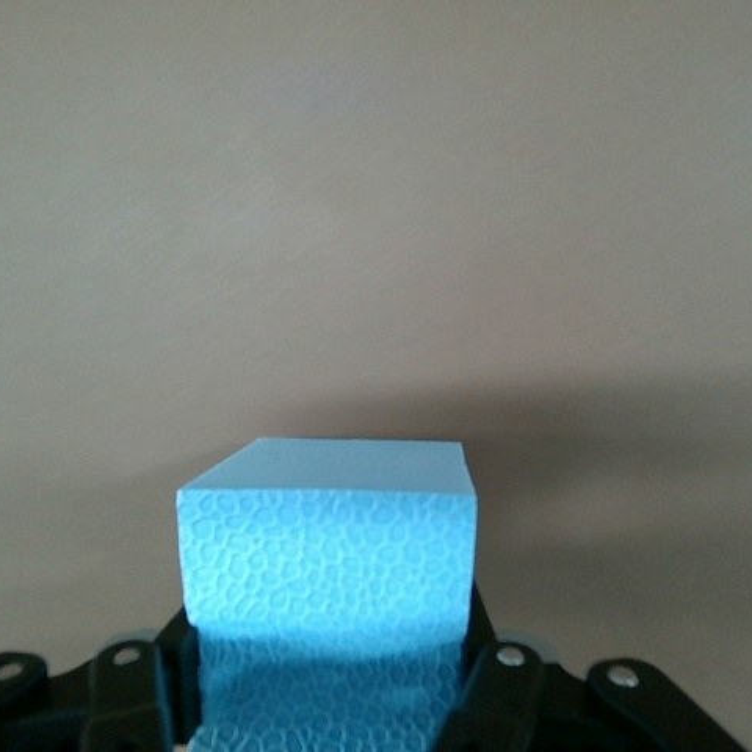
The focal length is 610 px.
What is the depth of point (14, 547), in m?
0.203
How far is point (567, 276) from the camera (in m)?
0.192
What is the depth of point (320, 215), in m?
0.191
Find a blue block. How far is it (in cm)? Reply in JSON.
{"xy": [326, 549], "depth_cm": 12.2}
